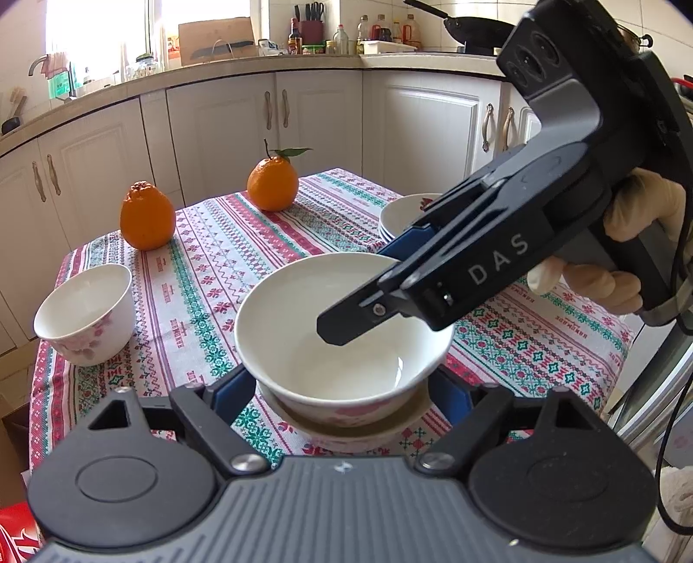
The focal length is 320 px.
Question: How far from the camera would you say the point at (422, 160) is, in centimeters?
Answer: 103.5 centimeters

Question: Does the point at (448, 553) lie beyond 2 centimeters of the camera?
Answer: yep

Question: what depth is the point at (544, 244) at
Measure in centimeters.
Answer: 8.1 centimeters

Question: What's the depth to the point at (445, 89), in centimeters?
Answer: 81.4 centimeters

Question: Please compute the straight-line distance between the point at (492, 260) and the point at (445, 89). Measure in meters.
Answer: 0.987 meters

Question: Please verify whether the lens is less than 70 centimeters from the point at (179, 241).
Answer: yep

